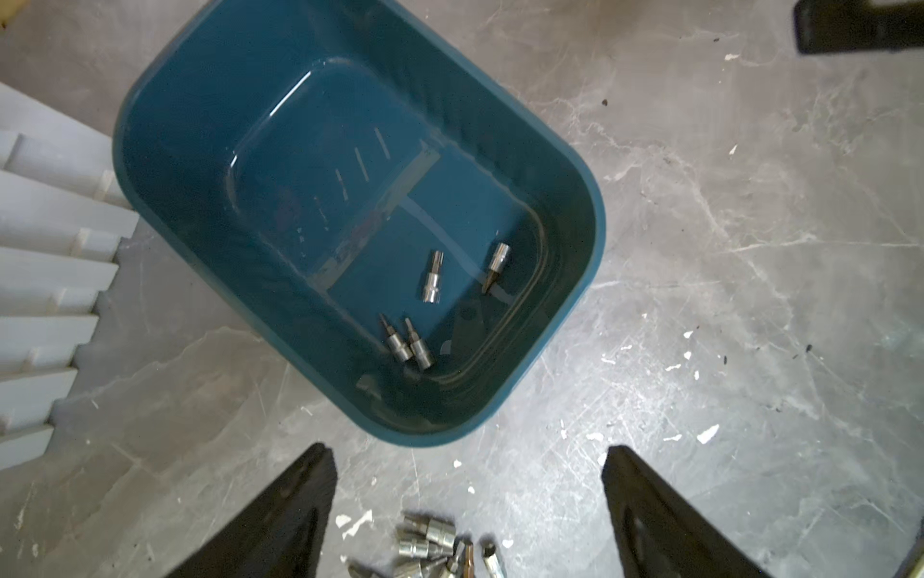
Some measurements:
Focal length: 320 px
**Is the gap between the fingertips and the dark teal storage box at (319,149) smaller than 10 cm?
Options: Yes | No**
No

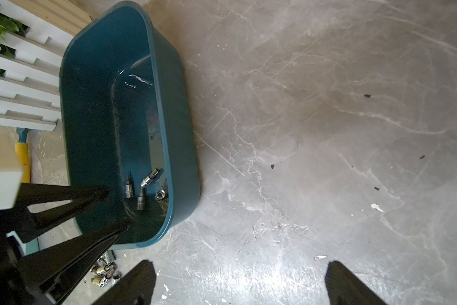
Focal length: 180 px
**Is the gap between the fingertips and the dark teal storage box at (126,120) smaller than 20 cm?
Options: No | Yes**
No

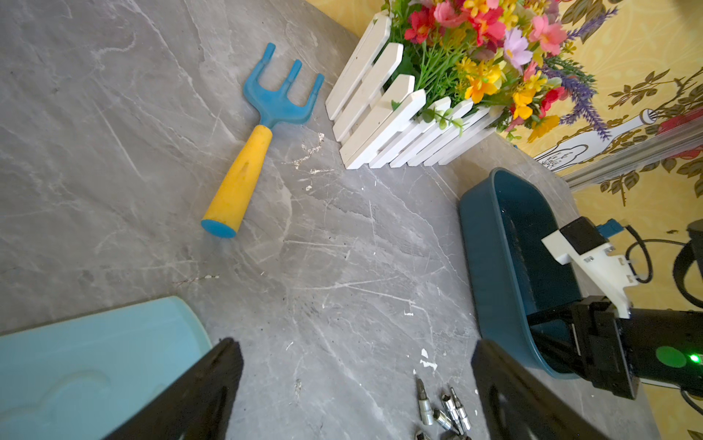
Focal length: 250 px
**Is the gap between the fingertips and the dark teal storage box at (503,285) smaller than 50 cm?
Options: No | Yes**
Yes

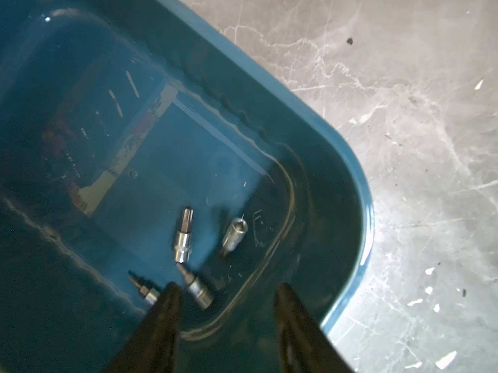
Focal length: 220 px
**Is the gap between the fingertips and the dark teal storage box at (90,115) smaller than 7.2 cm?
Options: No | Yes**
No

